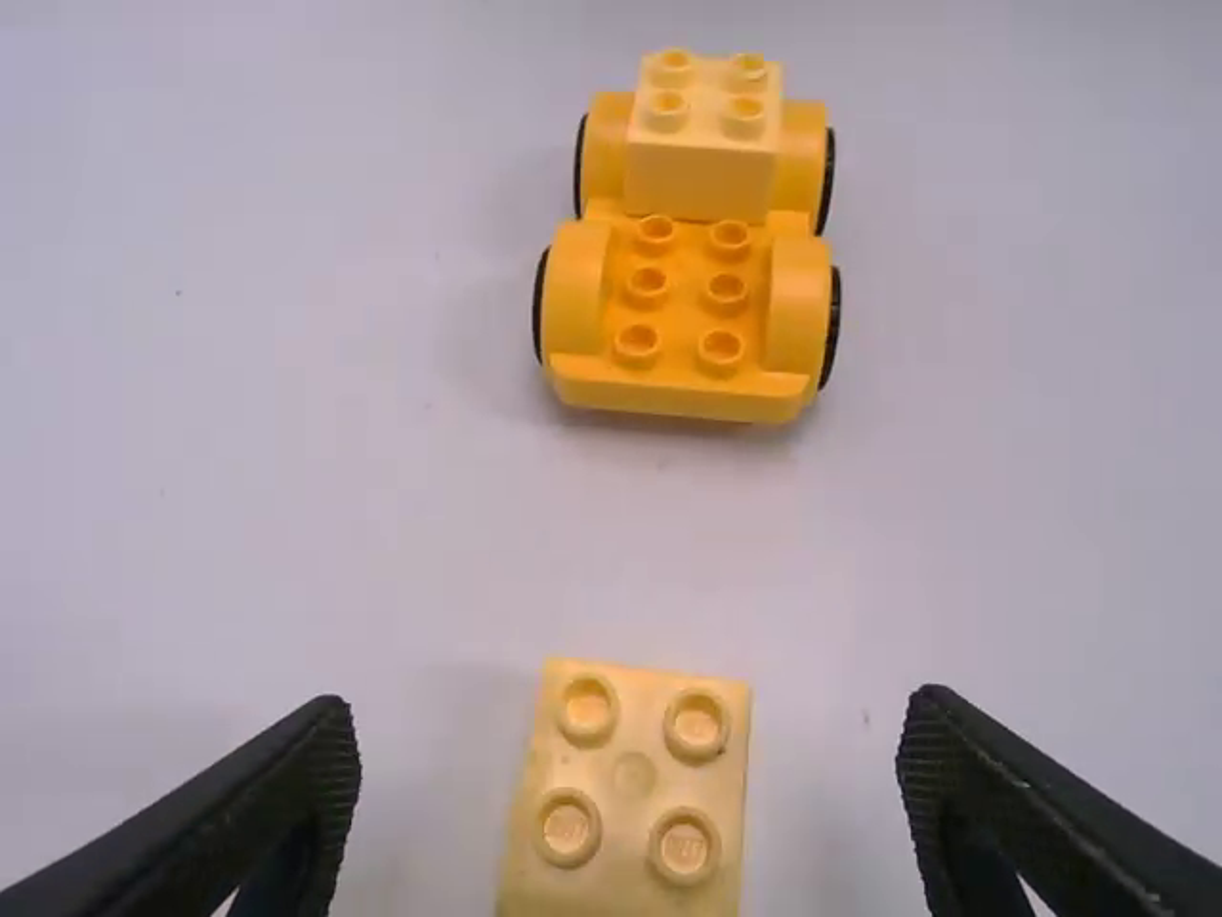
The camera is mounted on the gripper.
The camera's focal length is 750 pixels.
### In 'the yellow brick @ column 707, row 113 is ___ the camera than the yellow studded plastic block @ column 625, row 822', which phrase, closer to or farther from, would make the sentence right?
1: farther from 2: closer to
1

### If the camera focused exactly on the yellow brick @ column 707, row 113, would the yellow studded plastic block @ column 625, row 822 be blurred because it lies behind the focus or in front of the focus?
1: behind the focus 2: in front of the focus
2

